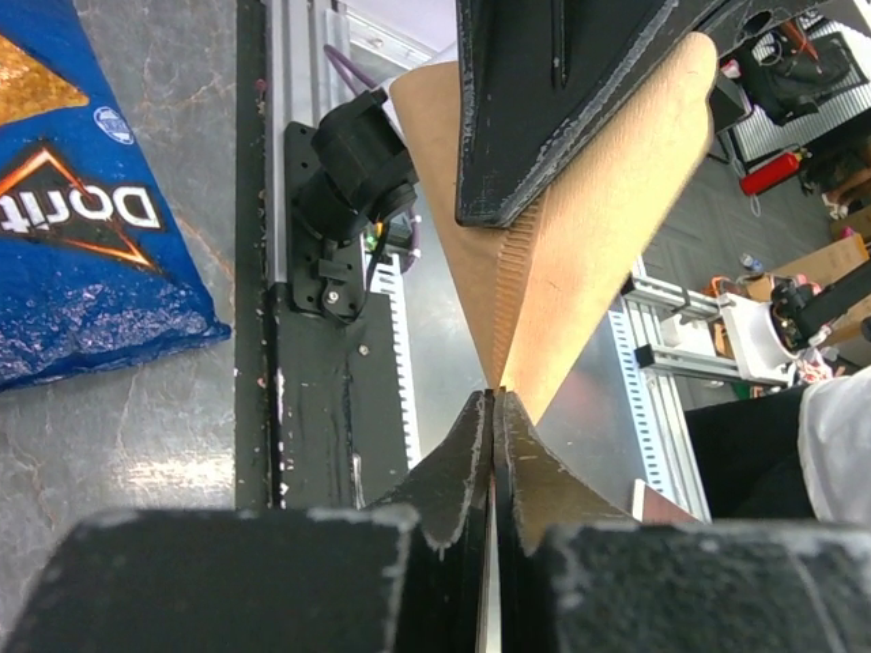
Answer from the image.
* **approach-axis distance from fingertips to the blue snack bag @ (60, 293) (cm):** 15.9
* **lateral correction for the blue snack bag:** left
